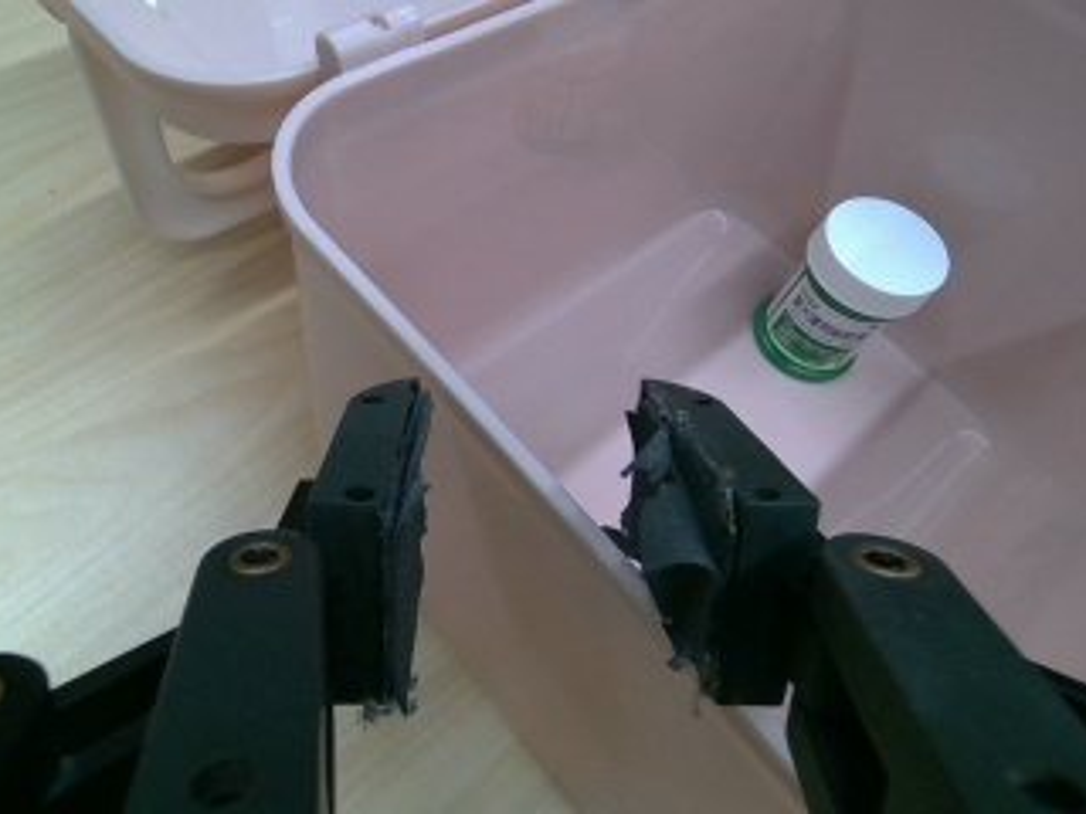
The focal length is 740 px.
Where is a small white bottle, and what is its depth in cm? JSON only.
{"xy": [873, 269], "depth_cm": 22.5}
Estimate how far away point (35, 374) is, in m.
0.234
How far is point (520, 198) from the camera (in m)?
0.205
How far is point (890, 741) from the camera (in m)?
0.056
